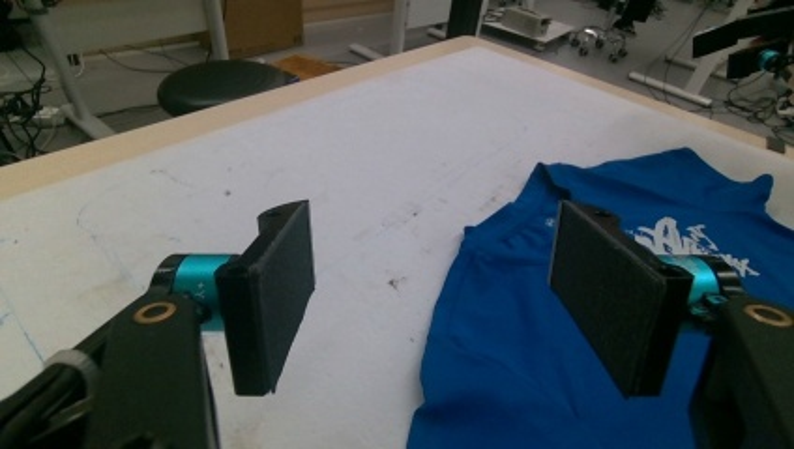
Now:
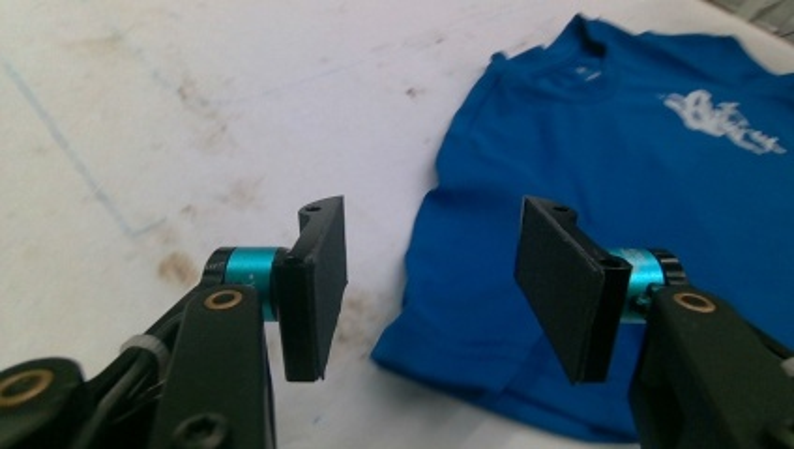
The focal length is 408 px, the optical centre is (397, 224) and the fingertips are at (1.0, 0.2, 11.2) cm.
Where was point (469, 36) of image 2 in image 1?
[442, 202]
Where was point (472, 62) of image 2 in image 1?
[448, 233]
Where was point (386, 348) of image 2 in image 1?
out of view
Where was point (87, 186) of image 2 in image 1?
out of view
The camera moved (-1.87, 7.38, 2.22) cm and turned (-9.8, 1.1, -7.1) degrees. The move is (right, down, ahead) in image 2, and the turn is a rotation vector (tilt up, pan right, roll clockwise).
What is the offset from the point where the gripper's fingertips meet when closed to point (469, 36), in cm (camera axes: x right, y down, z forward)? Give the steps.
Match in image 1: (442, 202)
Lens distortion: small
Corrected for the turn = (442, 202) rotated by (9.8, -1.1, 7.1) degrees = (442, 136)
Disparity in y = 136 - 36 = 100 px
Pixels from centre = 136 - 224 = -88 px
Depth = (focal length * move down - pixels from centre * move ahead) / disparity = (408 * 7.38 - (-88) * 2.22) / 100 = (3011.04 - (-195.36)) / 100 = 3206.4 / 100 = 32.1 cm
Right of the camera ~ 5.7 cm
Down from the camera ~ -14.9 cm
Offset = (right, down, depth) - fingertips = (5.7, -14.9, 32.1) - (1.0, 0.2, 11.2) = (4.7, -15.1, 20.9) cm
Between the fingers? no
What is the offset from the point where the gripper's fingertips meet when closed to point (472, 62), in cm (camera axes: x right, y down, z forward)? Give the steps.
Match in image 1: (448, 233)
Lens distortion: small
Corrected for the turn = (448, 233) rotated by (9.8, -1.1, 7.1) degrees = (443, 169)
Disparity in y = 169 - 62 = 107 px
Pixels from centre = 169 - 224 = -55 px
Depth = (focal length * move down - pixels from centre * move ahead) / disparity = (408 * 7.38 - (-55) * 2.22) / 107 = (3011.04 - (-122.1)) / 107 = 3133.14 / 107 = 29.3 cm
Right of the camera = (x - centre x) * depth / focal length = (472 - 397) * 29.3 / 408 = 5.4 cm
Down from the camera = (y - centre y) * depth / focal length = (62 - 224) * 29.3 / 408 = -11.6 cm
Offset = (right, down, depth) - fingertips = (5.4, -11.6, 29.3) - (1.0, 0.2, 11.2) = (4.4, -11.8, 18.1) cm
Between the fingers? no
